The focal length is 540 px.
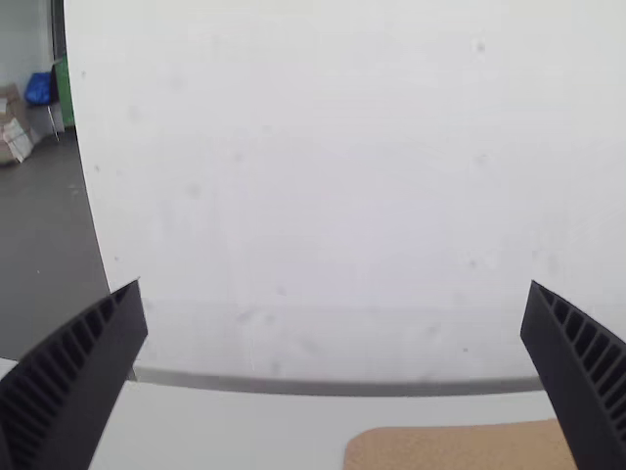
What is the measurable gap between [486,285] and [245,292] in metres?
0.358

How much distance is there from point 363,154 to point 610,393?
619 mm

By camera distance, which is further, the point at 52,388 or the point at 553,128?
the point at 553,128

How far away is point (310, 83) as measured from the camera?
651 millimetres

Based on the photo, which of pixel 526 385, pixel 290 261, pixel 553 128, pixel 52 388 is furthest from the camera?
pixel 526 385

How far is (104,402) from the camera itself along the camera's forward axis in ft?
0.336

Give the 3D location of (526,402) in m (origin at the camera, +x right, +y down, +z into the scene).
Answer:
(0.193, 0.161, 0.499)

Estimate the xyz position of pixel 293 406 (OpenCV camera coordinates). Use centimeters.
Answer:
(-4.3, 16.2, 51.9)

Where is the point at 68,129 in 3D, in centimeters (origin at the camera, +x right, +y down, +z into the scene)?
(-210.0, -89.8, 365.0)

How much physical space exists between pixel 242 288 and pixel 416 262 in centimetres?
26.2

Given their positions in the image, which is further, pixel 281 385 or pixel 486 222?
pixel 281 385

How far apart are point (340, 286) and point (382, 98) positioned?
28.2 centimetres

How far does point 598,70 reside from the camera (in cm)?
59.3

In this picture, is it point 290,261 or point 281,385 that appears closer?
point 290,261

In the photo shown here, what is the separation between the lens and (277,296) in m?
0.804

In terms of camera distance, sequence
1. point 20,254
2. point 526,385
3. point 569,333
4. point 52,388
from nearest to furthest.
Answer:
point 52,388
point 569,333
point 526,385
point 20,254

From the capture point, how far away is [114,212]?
30.23 inches

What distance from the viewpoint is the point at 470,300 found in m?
0.773

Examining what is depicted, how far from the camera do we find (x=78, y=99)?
26.93 inches

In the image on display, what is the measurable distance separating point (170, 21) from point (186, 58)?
0.191 feet

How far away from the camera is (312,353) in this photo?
846 mm

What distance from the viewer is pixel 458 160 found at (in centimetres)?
68.0

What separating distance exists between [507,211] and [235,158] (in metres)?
0.376
